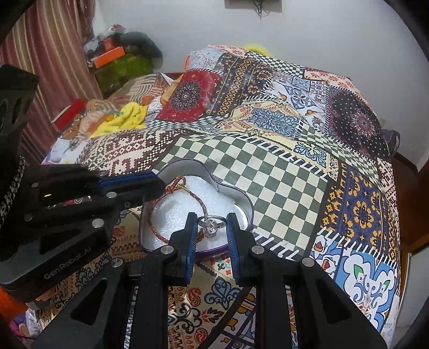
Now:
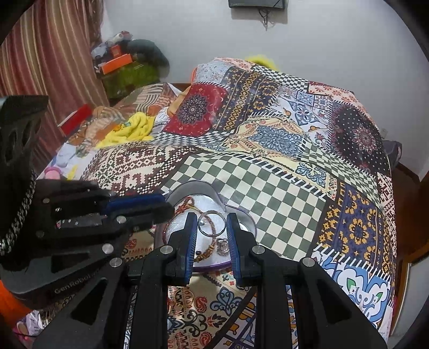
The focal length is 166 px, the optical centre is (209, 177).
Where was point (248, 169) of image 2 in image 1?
[243, 148]
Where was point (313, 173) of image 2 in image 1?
[312, 152]
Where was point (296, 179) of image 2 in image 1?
[295, 158]
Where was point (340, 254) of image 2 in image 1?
[345, 238]
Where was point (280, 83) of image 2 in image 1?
[274, 69]
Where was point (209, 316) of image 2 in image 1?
[203, 310]
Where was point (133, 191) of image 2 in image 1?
[123, 175]
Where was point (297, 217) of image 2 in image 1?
[298, 197]
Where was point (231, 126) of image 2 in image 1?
[225, 110]
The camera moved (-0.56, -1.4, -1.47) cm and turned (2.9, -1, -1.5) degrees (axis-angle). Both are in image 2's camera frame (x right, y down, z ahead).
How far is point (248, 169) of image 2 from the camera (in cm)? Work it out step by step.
Match in image 1: (243, 148)
Lens distortion: small
With the camera's turn undone = (243, 148) rotated by (-2.9, 1, 1.5) degrees = (246, 157)
Parallax in y = 157 − 169 = -12 px
Pixels from centre = 157 − 177 = -20 px
Depth = (focal length × move down − pixels from centre × move ahead) / parallax = (166 × (-1.4) − (-20) × (-1.47)) / (-12) = (-232.4 − 29.4) / (-12) = -261.8 / (-12) = 21.8 cm
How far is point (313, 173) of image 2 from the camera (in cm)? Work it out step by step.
Match in image 1: (312, 152)
Lens distortion: too large to triangulate
Depth by eye ≈ 20.3 cm
